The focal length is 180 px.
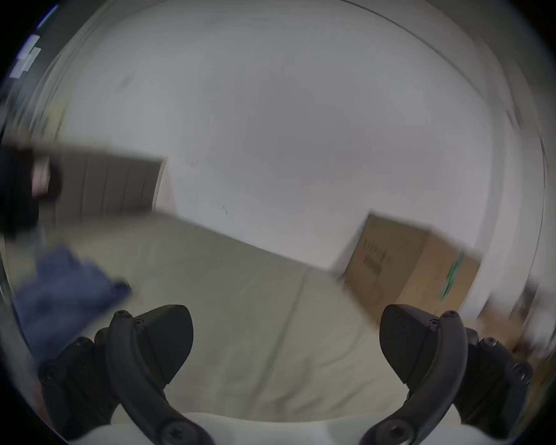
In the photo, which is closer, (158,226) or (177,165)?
(158,226)

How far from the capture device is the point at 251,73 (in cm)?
97.8

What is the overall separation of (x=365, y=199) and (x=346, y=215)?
0.173 m

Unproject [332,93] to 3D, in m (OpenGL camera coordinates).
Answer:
(0.364, 0.888, -0.979)

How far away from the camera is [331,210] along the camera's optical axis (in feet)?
3.670

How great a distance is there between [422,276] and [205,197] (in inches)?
50.53

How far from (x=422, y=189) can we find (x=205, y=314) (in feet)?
5.005

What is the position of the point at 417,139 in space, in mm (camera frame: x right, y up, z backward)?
(1053, 638, -972)

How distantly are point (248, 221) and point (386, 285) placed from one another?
2.897 ft

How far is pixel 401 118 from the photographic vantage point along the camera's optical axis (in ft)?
3.147

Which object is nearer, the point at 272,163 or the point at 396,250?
the point at 396,250

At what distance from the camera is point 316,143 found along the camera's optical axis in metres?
1.051

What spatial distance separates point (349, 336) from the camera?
506mm

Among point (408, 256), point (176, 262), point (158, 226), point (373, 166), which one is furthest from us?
point (373, 166)

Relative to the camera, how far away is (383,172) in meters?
1.050

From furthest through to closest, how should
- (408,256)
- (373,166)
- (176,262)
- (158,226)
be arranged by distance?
(373,166)
(158,226)
(176,262)
(408,256)

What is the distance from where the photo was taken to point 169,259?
2.198ft

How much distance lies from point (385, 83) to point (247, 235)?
156.6 cm

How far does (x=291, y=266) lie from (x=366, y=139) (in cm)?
97.7

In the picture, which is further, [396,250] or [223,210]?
[223,210]

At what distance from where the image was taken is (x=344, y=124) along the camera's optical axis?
1.015m

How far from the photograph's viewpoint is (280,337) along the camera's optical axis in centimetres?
45.3

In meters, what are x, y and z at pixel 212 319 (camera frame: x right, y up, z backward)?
(-0.194, -0.282, -0.447)
